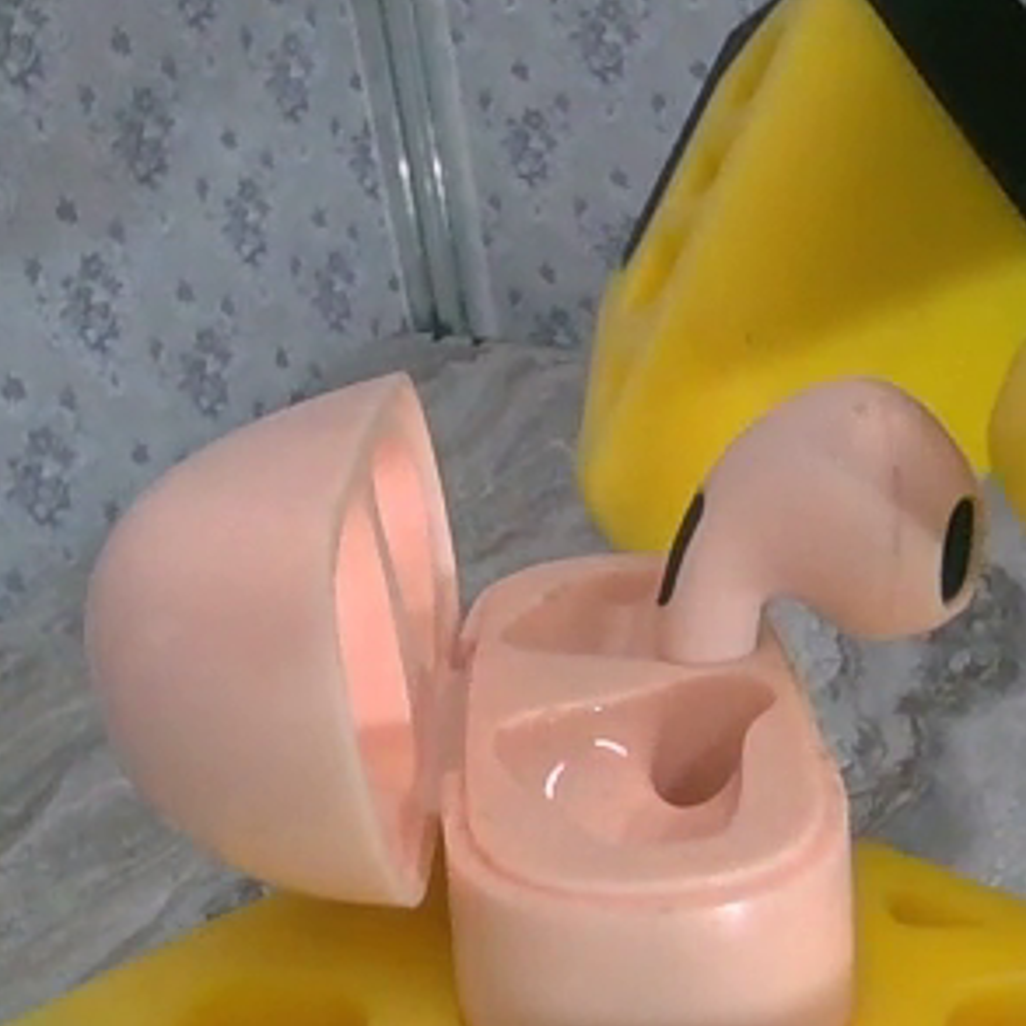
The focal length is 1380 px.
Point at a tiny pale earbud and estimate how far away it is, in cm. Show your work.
Pixel: (835, 505)
Opposite edges: (796, 398), (827, 616)
Apparent size = sqrt((827 - 796)**2 + (616 - 398)**2) = 220 px
Physical size ~ 1.3 cm
Depth = focal length * physical size / apparent size = 1380 * 1.3 / 220 = 8.2 cm
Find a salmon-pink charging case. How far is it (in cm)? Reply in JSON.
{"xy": [639, 810], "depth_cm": 7.2}
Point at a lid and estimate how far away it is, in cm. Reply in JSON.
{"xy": [274, 593], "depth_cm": 6.4}
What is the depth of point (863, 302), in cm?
13.2
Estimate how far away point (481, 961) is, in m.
0.063
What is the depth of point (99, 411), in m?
0.673
